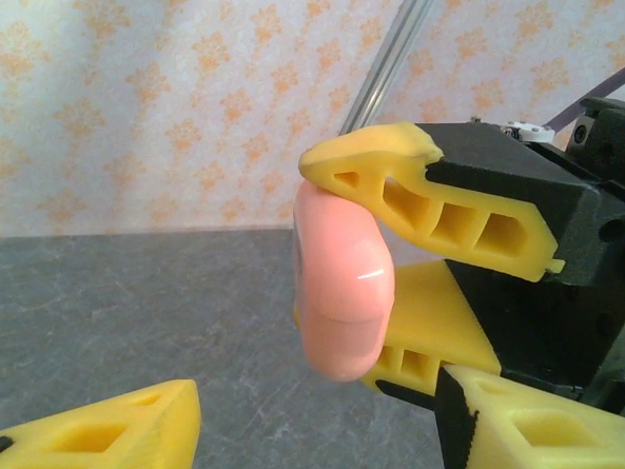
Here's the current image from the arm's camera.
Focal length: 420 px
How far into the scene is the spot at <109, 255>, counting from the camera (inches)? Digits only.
22.0
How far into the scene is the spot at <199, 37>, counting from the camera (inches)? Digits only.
21.2
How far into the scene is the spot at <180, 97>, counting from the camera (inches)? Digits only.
22.5
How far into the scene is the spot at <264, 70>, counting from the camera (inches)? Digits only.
25.0
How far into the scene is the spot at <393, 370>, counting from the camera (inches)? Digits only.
5.0
